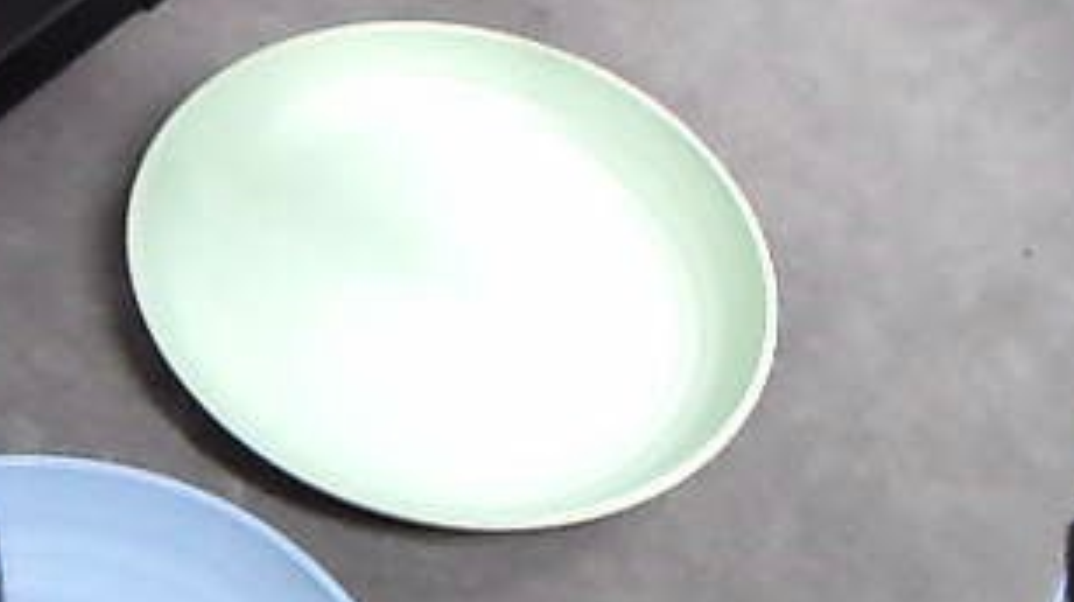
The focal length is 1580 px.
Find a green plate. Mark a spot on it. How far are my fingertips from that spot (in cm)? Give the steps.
Where the fingertips would meet: at (537, 568), depth ≈ 13.3 cm
Green plate: at (446, 264), depth ≈ 50.7 cm
Forward = object depth - fingertip depth = 50.7 - 13.3 = 37.4 cm
Right of the fingertips ≈ -2.9 cm
Down from the fingertips ≈ -2.1 cm
Straight-line distance = √(forward² + right² + down²) = √(37.4² + (-2.9)² + (-2.1)²) = 37.6 cm
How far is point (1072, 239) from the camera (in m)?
0.577
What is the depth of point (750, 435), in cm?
49.0
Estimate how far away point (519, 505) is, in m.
0.455
